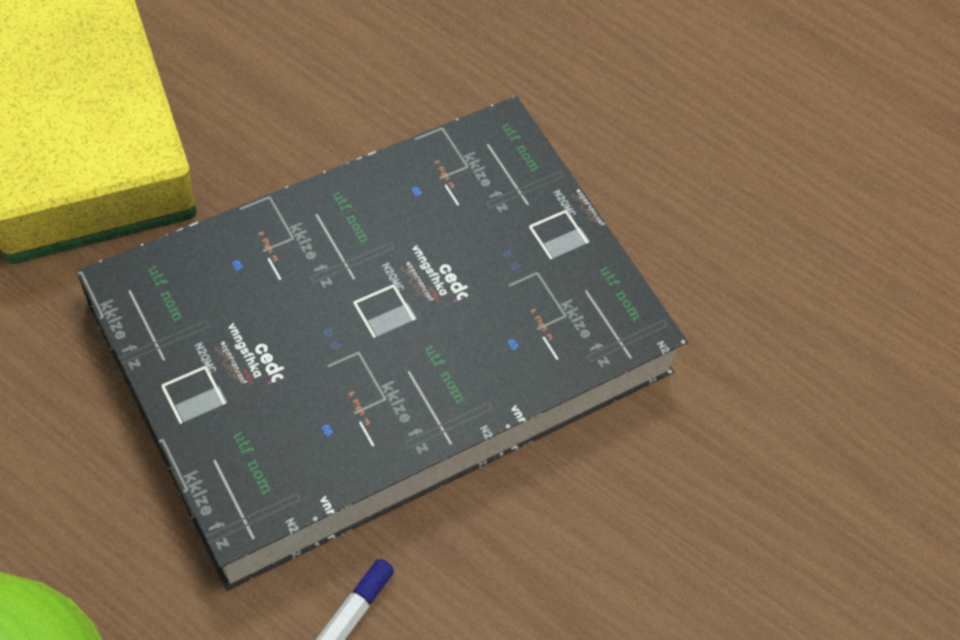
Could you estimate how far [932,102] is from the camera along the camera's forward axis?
22.44 inches

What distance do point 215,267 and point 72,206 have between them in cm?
5.5

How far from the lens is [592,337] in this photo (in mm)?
474

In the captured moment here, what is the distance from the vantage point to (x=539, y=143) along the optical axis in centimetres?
51.3

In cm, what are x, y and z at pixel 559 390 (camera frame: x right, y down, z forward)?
(2.7, 2.4, 46.3)

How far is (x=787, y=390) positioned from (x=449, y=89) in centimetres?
18.1

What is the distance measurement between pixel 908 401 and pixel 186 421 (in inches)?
10.17

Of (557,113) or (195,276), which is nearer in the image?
(195,276)

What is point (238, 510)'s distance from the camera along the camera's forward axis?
1.420ft

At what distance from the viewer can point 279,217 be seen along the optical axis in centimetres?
48.8

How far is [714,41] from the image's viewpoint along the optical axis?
0.58 metres

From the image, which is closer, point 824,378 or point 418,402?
point 418,402

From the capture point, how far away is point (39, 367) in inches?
18.81

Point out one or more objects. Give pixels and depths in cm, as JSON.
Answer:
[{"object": "book", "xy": [375, 334], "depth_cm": 46.8}]

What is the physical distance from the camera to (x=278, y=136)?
534mm

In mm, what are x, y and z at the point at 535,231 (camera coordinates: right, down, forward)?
(20, -32, 494)

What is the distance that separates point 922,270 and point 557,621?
0.20 m

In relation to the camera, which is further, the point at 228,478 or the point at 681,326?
the point at 681,326
